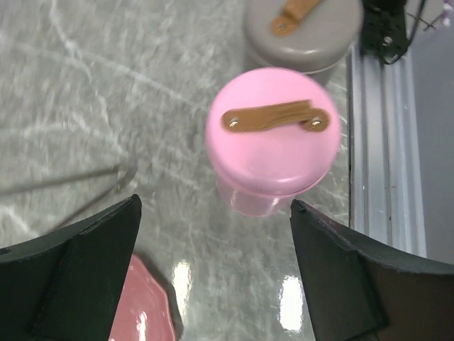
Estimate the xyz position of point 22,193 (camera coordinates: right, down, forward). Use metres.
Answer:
(-0.272, 0.027, 0.367)

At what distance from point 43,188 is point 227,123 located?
0.296 meters

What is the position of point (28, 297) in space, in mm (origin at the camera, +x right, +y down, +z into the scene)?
(-48, 30, 67)

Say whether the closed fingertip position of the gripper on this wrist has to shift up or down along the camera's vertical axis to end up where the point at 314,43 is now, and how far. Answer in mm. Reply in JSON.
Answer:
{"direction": "up", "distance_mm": 128}

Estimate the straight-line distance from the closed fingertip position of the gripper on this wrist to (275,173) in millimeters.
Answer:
70

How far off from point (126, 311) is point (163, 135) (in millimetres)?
223

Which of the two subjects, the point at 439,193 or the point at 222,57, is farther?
the point at 222,57

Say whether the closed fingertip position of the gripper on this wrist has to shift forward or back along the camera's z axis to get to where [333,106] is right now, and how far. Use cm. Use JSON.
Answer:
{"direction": "forward", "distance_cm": 6.9}

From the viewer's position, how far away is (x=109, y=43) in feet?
1.426

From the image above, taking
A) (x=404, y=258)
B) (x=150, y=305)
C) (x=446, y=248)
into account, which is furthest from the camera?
(x=446, y=248)

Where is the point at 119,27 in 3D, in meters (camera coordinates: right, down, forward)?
(-0.172, -0.233, 0.443)

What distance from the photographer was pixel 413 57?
0.421m

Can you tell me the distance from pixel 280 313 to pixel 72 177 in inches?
12.50

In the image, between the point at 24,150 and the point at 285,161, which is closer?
the point at 285,161

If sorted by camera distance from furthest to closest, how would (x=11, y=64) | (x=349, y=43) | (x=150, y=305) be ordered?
(x=11, y=64) → (x=150, y=305) → (x=349, y=43)

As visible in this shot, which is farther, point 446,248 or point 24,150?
point 24,150

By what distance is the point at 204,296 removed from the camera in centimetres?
33.0

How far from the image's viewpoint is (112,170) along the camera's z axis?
0.375 m

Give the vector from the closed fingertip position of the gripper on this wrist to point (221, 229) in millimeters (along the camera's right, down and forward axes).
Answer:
(-1, 55, 202)

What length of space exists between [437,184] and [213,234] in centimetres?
30.3

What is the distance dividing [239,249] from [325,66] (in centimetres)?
22.6

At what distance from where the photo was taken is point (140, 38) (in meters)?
0.437

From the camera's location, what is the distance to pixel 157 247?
0.346m

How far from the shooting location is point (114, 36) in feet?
1.439

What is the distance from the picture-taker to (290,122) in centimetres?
20.9

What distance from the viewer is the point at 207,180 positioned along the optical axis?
37.0cm

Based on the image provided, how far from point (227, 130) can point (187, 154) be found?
17.7 centimetres
